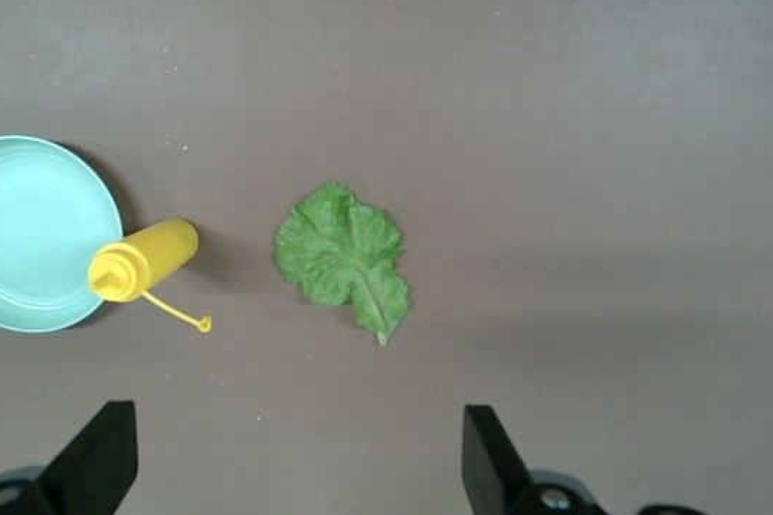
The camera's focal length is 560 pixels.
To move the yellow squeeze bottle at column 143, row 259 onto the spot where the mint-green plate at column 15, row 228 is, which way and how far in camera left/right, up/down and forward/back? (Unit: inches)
left by 7.3, then up by 0.8, then forward by 5.8

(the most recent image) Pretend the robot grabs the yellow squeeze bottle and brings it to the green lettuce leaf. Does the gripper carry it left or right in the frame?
right

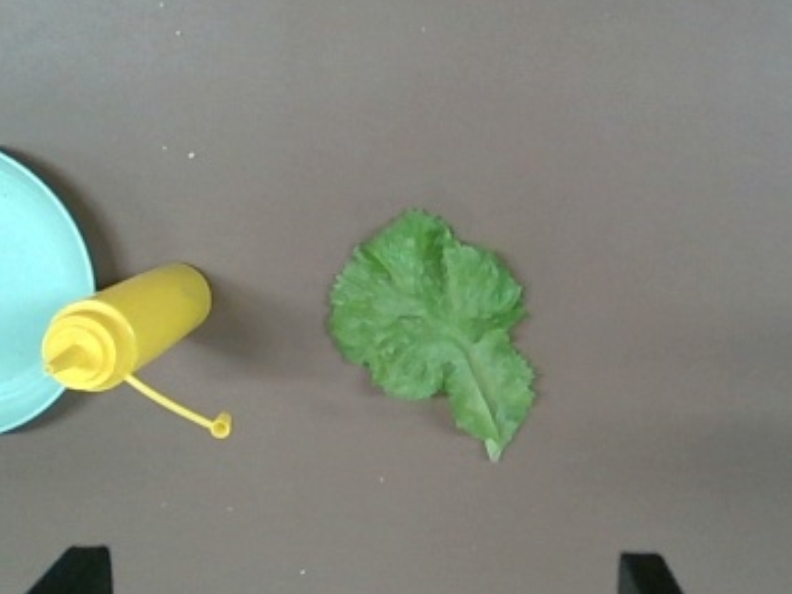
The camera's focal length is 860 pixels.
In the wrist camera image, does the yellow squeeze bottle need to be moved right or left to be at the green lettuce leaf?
right

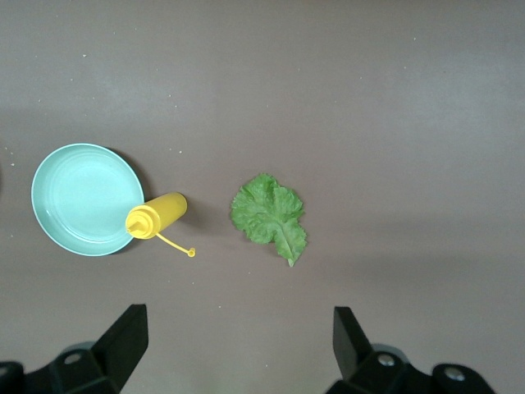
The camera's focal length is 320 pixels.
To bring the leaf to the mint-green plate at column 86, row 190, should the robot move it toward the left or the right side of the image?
left

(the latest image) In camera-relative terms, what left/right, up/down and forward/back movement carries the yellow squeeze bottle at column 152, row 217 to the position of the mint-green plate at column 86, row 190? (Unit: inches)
left by 6.7, then up by 1.5, then forward by 5.7

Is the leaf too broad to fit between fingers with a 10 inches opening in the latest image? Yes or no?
no

